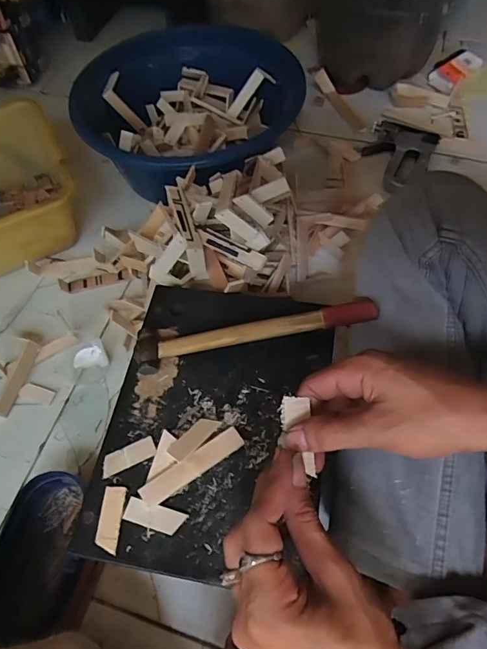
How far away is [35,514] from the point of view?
493 mm

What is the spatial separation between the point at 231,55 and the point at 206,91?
0.239 feet

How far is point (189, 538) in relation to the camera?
0.37 meters

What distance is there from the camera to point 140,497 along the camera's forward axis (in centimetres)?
37.8

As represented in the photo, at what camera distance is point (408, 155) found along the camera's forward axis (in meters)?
0.76

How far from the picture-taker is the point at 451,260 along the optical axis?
41.2 centimetres

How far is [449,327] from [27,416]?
0.50 meters

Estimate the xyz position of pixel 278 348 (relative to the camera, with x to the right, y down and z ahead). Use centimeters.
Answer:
(3.6, 2.5, 45.3)

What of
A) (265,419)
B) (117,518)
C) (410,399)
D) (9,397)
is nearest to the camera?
(410,399)

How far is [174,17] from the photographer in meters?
0.89

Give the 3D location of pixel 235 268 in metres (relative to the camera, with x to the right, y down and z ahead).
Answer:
(-0.009, -0.067, 0.535)

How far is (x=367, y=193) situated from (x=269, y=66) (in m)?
0.26

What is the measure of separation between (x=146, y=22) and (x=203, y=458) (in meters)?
0.92

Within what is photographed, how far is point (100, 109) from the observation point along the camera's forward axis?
71.8 centimetres

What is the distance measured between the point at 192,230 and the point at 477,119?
641mm

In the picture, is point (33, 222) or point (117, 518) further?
point (33, 222)

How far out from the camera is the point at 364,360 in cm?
29.4

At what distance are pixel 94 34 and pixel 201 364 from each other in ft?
2.93

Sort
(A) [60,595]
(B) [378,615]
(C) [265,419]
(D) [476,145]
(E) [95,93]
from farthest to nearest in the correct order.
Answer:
(D) [476,145]
(E) [95,93]
(A) [60,595]
(C) [265,419]
(B) [378,615]

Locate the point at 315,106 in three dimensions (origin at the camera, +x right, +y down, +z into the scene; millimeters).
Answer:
(137, -413, 850)

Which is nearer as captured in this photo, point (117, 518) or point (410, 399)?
point (410, 399)

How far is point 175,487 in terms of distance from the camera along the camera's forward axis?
1.250 feet
